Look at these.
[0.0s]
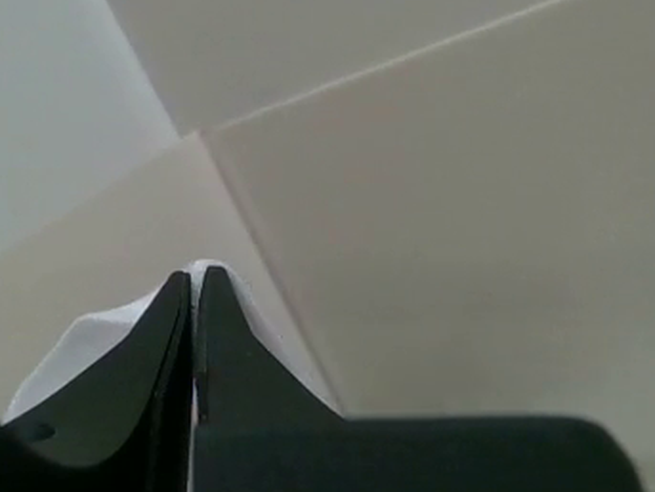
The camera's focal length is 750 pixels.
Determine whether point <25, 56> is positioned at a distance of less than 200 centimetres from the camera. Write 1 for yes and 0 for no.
1
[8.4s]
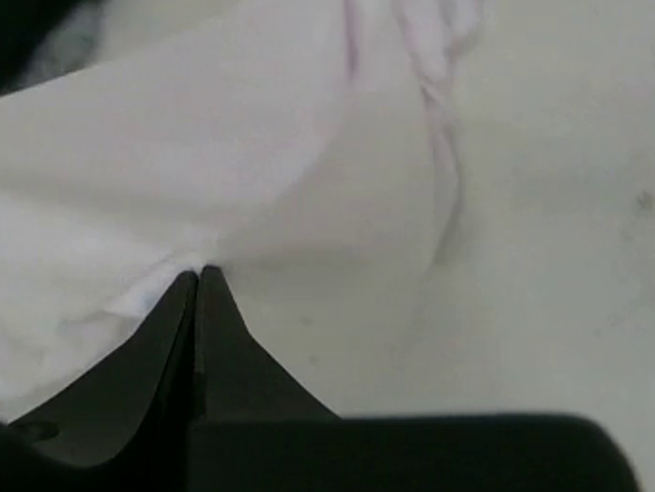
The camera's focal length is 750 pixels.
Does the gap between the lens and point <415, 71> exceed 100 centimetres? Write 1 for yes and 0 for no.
0
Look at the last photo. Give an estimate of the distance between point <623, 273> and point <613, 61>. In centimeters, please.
11.6
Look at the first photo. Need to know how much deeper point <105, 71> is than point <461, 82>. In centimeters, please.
23.2
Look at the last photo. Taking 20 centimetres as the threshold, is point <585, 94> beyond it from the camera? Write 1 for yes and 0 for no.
1
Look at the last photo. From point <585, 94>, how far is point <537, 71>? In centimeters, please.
3.2
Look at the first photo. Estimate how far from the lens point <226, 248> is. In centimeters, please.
108.6
